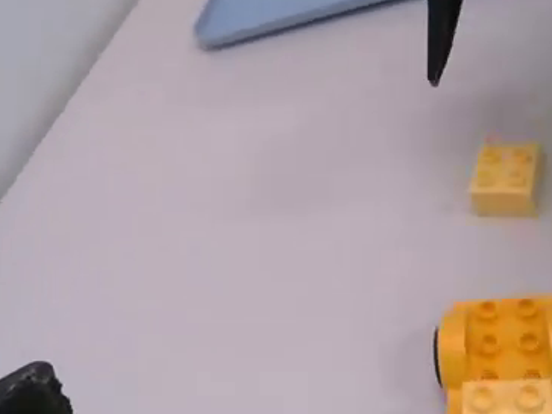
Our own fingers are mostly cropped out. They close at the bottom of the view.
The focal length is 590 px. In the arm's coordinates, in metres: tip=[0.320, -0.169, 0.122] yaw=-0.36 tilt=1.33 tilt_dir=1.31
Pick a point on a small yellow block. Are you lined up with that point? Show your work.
Small yellow block: at (505, 178)
Spot straight below the gripper: below the image
Gap right in the image ≈ 0.033 m
Gap up in the image ≈ 0.184 m
Image right, in the arm's axes = (cos(yaw), sin(yaw)) = (cos(-0.36), sin(-0.36)) = (0.936, -0.352)
Image up, in the arm's axes = (-sin(yaw), cos(yaw)) = (0.352, 0.936)
Move = gap right × image right + gap up × image up = 0.033 × (0.936, -0.352) + 0.184 × (0.352, 0.936) = (0.096, 0.161) m
New position = tip + move = (0.320, -0.169) + (0.096, 0.161) = (0.416, -0.008) m
Distance to move = √(0.096² + 0.161²) = 0.187 m
Lined up (within 0.02 m)? 0.187 ≥ 0.02, so no
